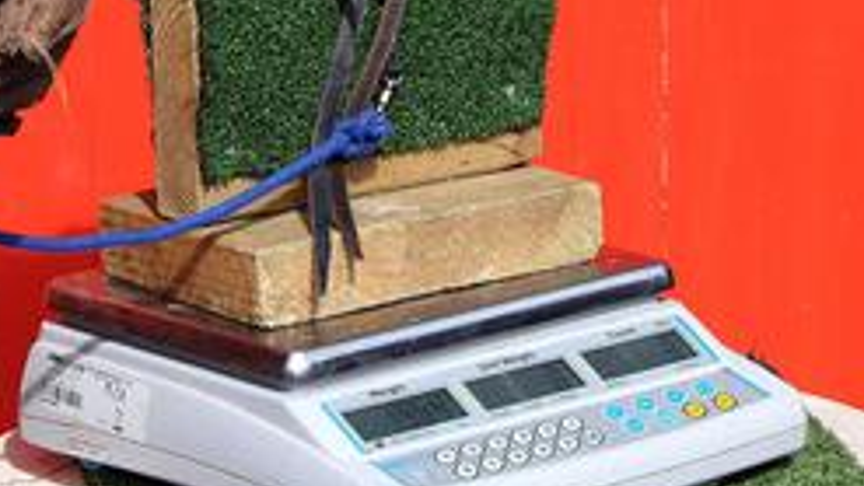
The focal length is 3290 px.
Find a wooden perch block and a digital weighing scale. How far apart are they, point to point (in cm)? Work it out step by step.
Wooden perch block: pixel (390, 246), depth ≈ 159.0 cm
Digital weighing scale: pixel (414, 407), depth ≈ 151.5 cm
Gap across the image ≈ 6.6 cm
Depth gap = 159.0 − 151.5 = 7.5 cm
Straight-line distance = √(gap across the image² + depth gap²) = √(6.6² + 7.5²) = 10.0 cm
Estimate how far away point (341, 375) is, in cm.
152.2
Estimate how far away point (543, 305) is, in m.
1.592
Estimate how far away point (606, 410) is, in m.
1.540
